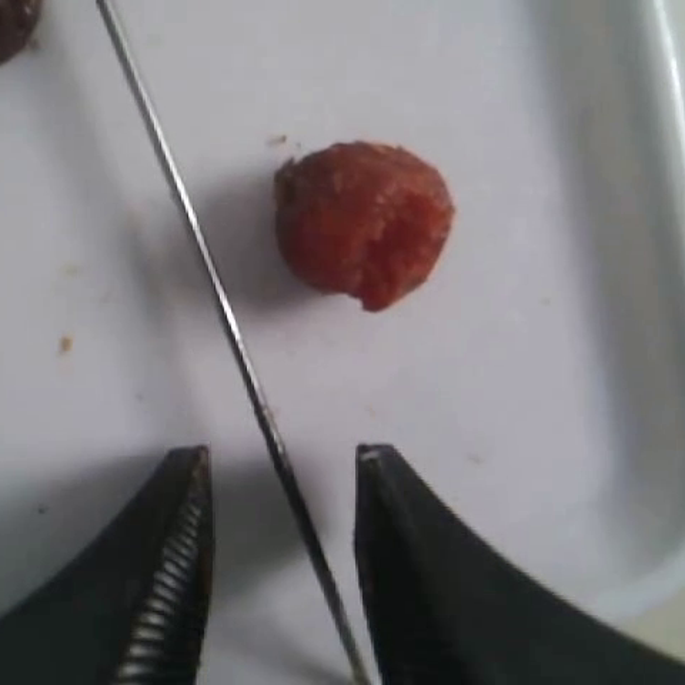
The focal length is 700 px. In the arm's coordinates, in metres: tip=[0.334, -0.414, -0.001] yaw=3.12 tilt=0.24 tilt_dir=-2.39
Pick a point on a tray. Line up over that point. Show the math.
Tray: at (550, 381)
Going straight down, the gripper lands at: (279, 483)
Offset right in the picture ≈ 0.052 m
Offset up in the picture ≈ 0.016 m
Picture right, in the arm's axes = (cos(yaw), sin(yaw)) = (cos(3.12), sin(3.12)) = (-1.000, 0.022)
Picture up, in the arm's axes = (-sin(yaw), cos(yaw)) = (-0.022, -1.000)
Move = offset right × picture right + offset up × picture up = 0.052 × (-1.000, 0.022) + 0.016 × (-0.022, -1.000) = (-0.052, -0.015) m
Goal = tip + move = (0.334, -0.414) + (-0.052, -0.015) = (0.282, -0.429) m
Distance to move = √((-0.052)² + (-0.015)²) = 0.054 m
Already lined up (within 0.02 m)? 0.054 ≥ 0.02, so no
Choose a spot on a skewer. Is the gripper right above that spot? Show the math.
Skewer: at (114, 27)
Going straight down, the gripper lands at: (279, 483)
Offset right in the picture ≈ -0.026 m
Offset up in the picture ≈ 0.075 m
Picture right, in the arm's axes = (cos(yaw), sin(yaw)) = (cos(3.12), sin(3.12)) = (-1.000, 0.022)
Picture up, in the arm's axes = (-sin(yaw), cos(yaw)) = (-0.022, -1.000)
Move = offset right × picture right + offset up × picture up = -0.026 × (-1.000, 0.022) + 0.075 × (-0.022, -1.000) = (0.024, -0.076) m
Goal = tip + move = (0.334, -0.414) + (0.024, -0.076) = (0.358, -0.490) m
Distance to move = √(0.024² + (-0.076)²) = 0.080 m
Lined up (within 0.02 m)? 0.080 ≥ 0.02, so no
